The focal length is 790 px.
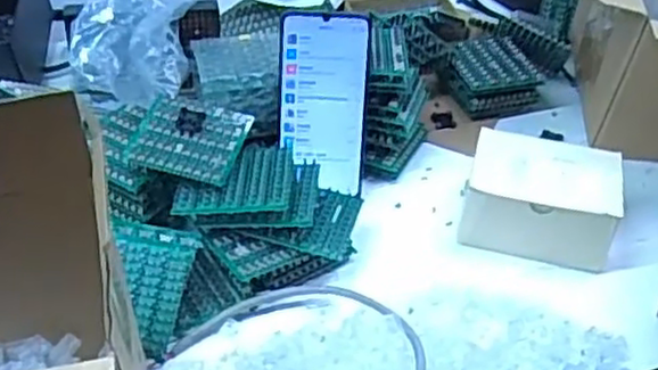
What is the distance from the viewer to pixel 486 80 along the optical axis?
795 millimetres

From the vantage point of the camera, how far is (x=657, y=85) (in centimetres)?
67.0

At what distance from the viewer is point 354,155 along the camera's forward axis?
692mm

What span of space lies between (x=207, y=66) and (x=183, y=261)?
0.611 ft

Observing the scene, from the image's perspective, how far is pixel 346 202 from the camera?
25.51 inches

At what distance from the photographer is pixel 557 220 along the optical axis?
24.87 inches

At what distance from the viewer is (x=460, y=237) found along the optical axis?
667mm

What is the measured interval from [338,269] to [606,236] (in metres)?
0.214

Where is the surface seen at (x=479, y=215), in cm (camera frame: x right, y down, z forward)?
(12.2, 2.5, 64.2)

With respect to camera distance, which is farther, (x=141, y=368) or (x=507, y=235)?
(x=507, y=235)

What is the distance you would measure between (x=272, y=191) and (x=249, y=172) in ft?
0.088

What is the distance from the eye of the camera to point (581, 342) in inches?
22.57

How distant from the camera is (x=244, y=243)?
608mm

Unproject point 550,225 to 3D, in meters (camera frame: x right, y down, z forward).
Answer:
(0.177, 0.033, 0.636)

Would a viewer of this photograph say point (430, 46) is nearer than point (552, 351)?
No

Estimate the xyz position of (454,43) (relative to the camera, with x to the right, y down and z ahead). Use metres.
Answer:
(0.134, -0.150, 0.845)

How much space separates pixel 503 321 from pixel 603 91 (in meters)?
0.301

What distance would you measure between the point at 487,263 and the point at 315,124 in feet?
0.620

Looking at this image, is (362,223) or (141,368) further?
(362,223)

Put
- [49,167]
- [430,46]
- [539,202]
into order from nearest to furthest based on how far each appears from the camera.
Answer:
1. [49,167]
2. [539,202]
3. [430,46]

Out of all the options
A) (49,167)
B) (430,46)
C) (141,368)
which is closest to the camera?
(49,167)

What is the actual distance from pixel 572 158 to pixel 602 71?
0.133 meters

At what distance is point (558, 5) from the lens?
0.908m
